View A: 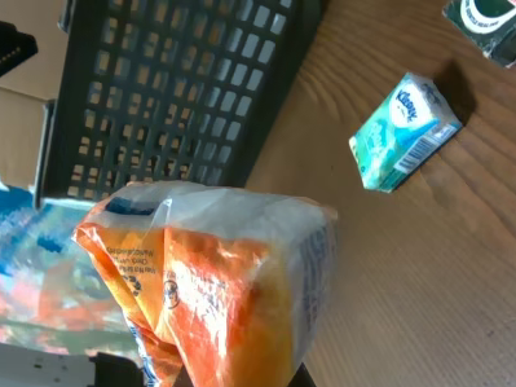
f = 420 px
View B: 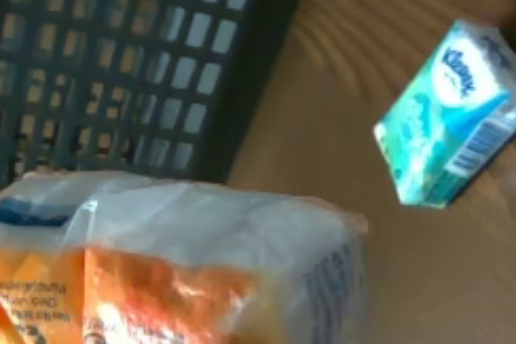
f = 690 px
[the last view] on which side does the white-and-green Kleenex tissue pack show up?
right
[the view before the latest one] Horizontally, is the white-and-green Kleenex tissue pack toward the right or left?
right
